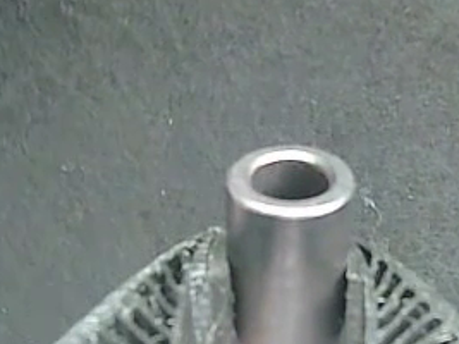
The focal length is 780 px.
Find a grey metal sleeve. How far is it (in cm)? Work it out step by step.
Location: (289, 226)
Edges: (231, 271), (344, 271)
Size in pixels = 344 − 231 = 113 px
True size ≈ 1.8 cm
Depth = focal length × true size ÷ size in pixels = 780 × 1.8 ÷ 113 = 12.4 cm
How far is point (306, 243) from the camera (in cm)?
11.6
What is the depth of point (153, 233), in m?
0.233
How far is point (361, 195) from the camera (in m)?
0.235
